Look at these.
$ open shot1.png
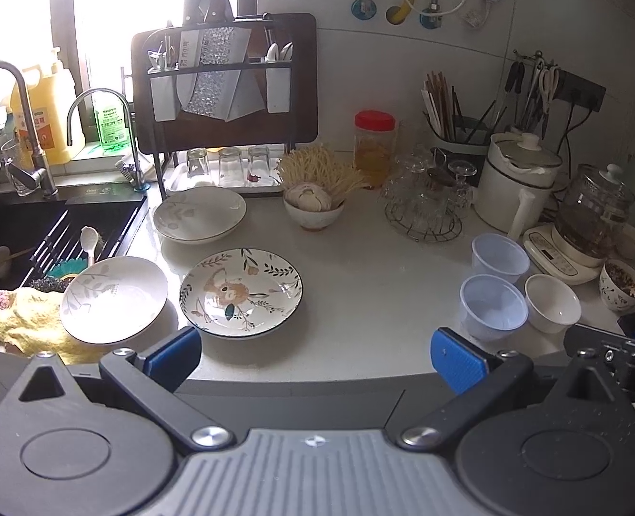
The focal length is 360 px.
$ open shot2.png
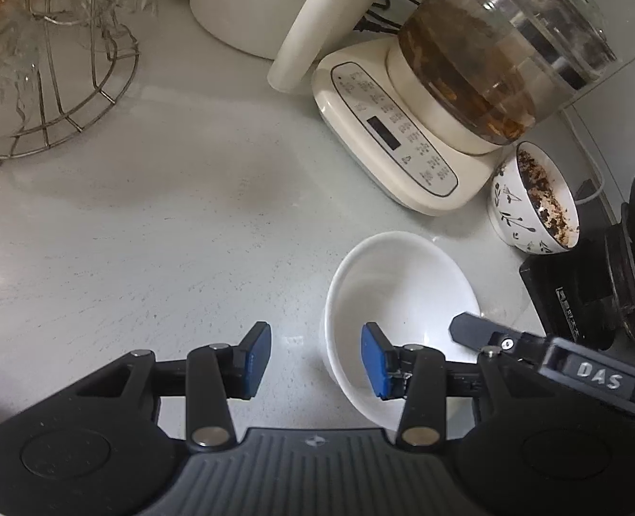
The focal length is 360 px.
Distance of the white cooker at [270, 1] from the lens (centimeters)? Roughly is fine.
22 cm
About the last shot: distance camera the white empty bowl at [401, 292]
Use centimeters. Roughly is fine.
24 cm
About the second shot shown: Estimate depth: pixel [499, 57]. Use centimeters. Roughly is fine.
21 cm
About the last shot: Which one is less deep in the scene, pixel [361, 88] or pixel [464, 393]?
pixel [464, 393]
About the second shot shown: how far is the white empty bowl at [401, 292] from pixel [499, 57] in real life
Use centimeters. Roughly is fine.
19 cm
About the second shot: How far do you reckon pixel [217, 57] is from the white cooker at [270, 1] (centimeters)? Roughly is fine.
7 cm
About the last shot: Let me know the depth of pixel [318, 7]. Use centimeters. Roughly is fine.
18 cm
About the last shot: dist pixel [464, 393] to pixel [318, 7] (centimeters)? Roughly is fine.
22 cm
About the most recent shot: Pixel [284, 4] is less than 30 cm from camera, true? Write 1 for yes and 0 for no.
1
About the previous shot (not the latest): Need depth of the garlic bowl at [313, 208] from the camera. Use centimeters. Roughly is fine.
63 cm
